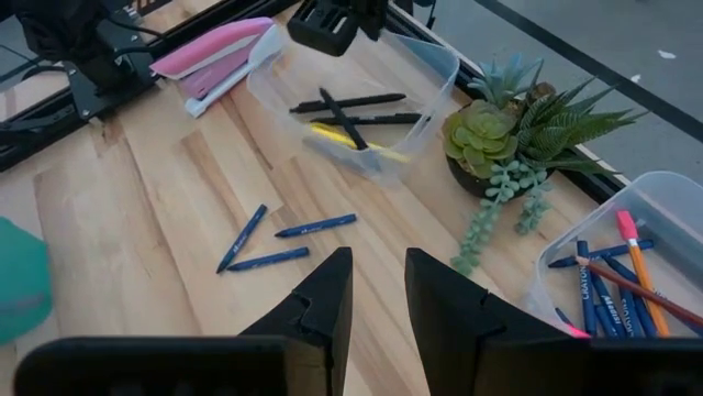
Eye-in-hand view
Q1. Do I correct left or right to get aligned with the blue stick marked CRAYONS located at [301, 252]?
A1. left

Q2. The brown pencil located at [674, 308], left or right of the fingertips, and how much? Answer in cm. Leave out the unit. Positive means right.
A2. 24.6

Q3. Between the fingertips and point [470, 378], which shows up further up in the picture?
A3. the fingertips

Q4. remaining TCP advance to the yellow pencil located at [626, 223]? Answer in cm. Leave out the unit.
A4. 18.0

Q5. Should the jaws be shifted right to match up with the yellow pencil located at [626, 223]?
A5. yep

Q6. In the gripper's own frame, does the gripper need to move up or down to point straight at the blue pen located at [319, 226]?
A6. down

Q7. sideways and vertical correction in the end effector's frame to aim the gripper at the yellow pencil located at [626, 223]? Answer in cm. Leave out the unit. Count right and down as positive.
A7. [22.7, 7.0]

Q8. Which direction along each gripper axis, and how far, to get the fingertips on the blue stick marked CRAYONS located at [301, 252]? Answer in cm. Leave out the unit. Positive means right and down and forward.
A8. [-5.9, 12.4, 22.9]

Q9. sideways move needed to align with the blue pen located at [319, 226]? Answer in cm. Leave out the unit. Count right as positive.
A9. -4.2

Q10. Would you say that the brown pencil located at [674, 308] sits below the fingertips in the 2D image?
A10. yep

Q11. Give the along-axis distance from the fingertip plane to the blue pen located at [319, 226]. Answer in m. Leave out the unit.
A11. 0.248

